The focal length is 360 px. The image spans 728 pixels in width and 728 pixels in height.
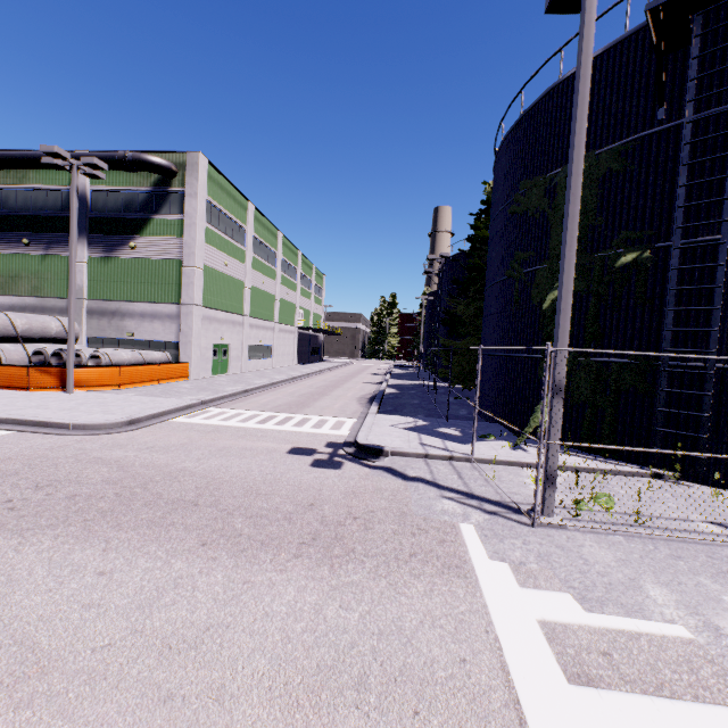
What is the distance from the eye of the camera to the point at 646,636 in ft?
13.3

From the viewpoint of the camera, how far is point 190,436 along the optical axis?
440 inches

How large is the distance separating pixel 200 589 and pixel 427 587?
280cm

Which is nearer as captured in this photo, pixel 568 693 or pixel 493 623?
pixel 568 693

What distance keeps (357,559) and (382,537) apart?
75 cm

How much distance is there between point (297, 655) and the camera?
354 cm

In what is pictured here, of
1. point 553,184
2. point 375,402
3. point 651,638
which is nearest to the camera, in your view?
point 651,638

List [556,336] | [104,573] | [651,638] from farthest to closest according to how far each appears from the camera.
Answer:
[556,336] > [104,573] > [651,638]

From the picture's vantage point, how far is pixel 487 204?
82.3ft

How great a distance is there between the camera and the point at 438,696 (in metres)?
3.21

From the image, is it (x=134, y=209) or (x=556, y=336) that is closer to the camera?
(x=556, y=336)

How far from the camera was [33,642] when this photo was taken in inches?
139

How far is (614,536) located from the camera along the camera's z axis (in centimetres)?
611

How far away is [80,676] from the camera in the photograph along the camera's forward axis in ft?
10.5

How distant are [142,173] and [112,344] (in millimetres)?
11809

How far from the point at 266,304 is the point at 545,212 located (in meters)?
30.2

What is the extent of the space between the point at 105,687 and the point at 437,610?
3.29 metres

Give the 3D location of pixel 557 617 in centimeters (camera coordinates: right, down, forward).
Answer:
(228, 298, 429)

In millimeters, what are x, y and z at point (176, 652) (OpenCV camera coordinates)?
(-1801, 2776, 3504)

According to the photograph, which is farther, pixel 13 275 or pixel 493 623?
pixel 13 275

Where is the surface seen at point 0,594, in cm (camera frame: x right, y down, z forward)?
(-412, 261, 412)

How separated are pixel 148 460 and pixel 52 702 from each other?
646 cm

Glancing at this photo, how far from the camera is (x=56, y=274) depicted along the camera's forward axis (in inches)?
1003
